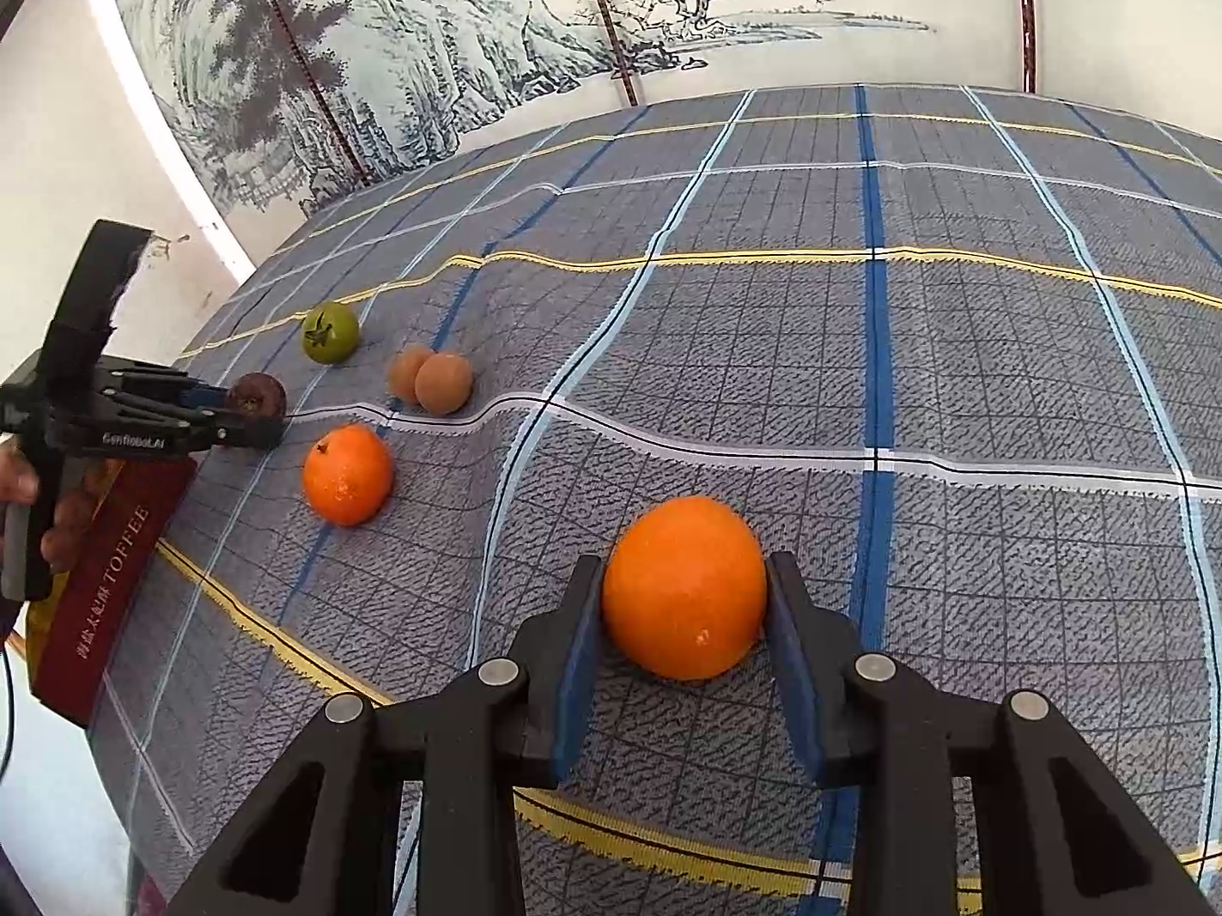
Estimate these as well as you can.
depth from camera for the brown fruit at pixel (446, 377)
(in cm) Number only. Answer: 19.3
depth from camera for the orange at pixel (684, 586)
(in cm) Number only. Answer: 9.7
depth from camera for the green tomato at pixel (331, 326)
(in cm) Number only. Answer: 24.9
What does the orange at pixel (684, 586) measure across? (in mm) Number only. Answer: 34
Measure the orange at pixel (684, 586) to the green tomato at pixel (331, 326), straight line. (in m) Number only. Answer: 0.267
